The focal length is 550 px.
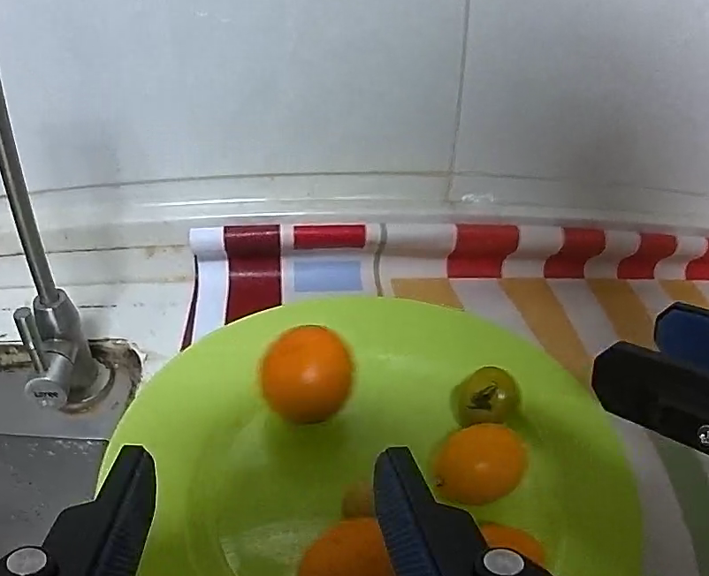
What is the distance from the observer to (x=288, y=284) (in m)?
0.33

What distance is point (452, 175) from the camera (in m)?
0.33

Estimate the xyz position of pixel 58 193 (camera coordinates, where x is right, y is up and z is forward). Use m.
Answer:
(-0.179, 0.061, 0.295)

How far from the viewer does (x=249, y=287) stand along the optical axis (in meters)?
0.32

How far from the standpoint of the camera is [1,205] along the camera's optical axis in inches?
11.44

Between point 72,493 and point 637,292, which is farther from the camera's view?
point 637,292

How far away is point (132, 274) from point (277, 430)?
15.4cm

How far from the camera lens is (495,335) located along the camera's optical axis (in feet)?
0.89

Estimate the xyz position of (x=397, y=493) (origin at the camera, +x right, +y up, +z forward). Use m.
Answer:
(0.009, -0.040, 0.102)

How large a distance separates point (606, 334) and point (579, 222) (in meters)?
0.08

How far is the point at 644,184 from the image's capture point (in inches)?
13.68

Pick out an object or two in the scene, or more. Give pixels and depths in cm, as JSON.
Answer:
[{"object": "small green-brown fruit", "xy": [485, 394], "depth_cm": 22.6}, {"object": "orange", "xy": [306, 373], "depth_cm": 20.9}]

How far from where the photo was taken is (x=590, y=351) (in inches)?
11.73

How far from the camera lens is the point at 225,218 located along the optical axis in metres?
0.31

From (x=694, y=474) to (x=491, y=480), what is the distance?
12.8 centimetres

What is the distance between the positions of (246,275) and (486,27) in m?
0.20

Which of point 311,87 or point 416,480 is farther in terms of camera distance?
point 311,87

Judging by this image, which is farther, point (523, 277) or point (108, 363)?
point (523, 277)
